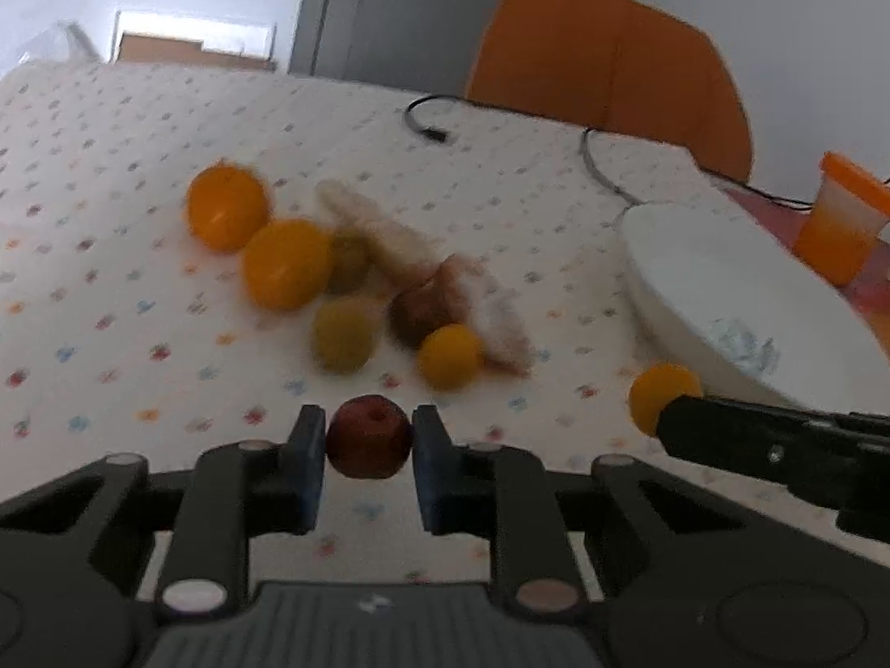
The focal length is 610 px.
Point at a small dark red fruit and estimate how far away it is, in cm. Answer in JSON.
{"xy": [368, 437], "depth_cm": 13.8}
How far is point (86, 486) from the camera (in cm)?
8.5
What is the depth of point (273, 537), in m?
0.17
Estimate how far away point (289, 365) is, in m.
0.23
